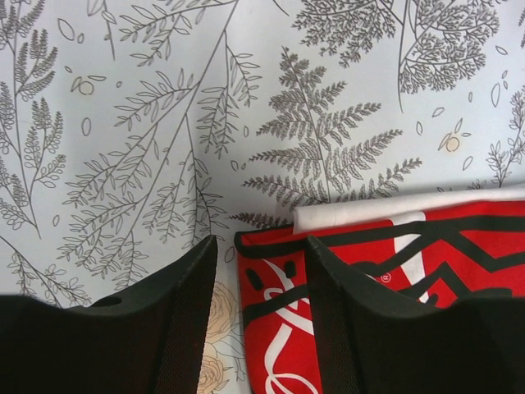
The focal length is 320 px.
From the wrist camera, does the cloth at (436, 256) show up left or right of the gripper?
right
